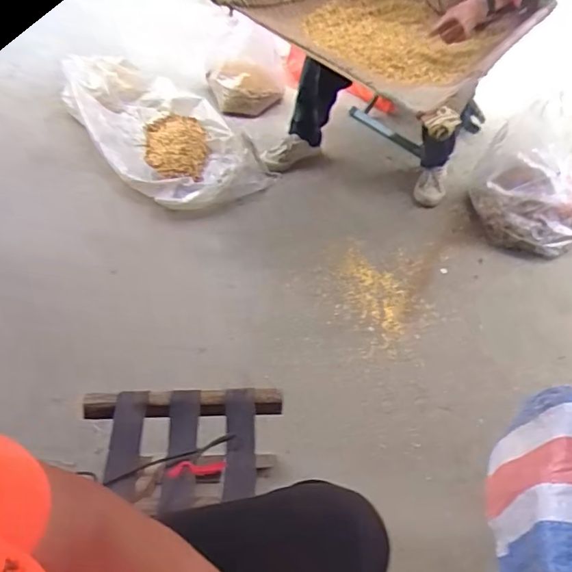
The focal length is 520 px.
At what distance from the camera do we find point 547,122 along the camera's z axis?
148.2cm

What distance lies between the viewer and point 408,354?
125.0 cm

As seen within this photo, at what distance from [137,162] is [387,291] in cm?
79.9

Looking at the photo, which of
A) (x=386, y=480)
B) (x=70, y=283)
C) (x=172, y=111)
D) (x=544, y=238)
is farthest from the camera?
(x=172, y=111)

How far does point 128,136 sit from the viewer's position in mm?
1556

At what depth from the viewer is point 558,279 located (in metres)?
1.438

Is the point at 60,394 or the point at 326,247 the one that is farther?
the point at 326,247

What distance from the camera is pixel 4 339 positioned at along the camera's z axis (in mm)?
1134

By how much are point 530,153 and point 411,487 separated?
1.007 metres

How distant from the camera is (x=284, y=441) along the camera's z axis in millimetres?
1052

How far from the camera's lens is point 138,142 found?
1.551m

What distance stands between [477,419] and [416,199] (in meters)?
0.696

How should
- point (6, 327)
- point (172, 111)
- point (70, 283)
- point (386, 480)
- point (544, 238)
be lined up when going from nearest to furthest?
point (386, 480) → point (6, 327) → point (70, 283) → point (544, 238) → point (172, 111)

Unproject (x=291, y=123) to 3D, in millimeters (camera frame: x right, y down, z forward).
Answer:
(15, -484, 1560)

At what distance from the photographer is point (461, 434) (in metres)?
1.110

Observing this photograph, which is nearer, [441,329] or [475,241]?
[441,329]

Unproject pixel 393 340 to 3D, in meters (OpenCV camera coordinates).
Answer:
(0.261, 0.132, 1.267)

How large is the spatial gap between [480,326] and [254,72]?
1.037 metres

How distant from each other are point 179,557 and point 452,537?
2.378ft

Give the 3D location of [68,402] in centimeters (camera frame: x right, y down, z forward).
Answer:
(-43.9, 23.6, 105.8)

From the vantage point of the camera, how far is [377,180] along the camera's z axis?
156.5cm

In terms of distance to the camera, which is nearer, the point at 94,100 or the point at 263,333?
the point at 263,333

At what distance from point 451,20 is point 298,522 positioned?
3.643ft
